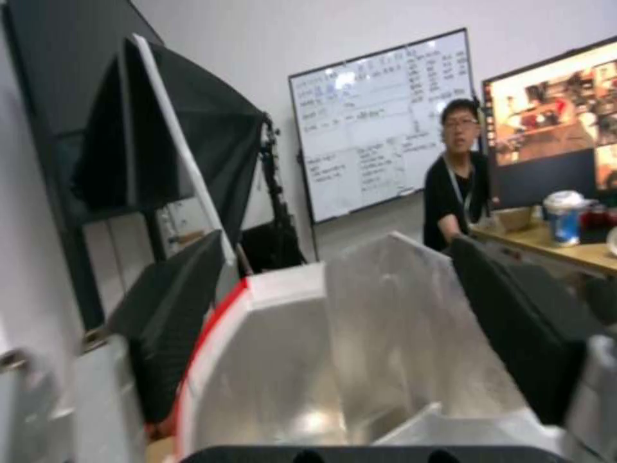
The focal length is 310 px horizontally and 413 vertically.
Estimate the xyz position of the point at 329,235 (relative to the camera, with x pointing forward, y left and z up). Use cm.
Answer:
(266.4, -16.6, -3.0)

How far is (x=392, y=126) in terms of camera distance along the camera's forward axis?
239.3 centimetres

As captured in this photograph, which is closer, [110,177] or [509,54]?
[110,177]

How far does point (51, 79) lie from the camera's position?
2.195 feet

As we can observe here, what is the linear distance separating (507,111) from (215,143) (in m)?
1.00

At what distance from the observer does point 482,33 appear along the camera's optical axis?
2.50 m

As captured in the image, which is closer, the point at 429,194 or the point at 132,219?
the point at 132,219

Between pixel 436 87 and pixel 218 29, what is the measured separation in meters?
1.70

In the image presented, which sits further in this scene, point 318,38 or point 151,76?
point 318,38

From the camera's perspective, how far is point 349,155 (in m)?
2.37

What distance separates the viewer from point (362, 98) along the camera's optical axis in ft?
7.67

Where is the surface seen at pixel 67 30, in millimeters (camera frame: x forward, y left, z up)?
(738, 579, 359)

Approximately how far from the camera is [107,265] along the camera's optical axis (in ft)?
3.08

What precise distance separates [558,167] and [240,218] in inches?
41.88

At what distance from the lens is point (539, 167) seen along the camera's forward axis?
950 millimetres

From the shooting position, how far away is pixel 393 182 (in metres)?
2.45

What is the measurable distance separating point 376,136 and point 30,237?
6.893 ft
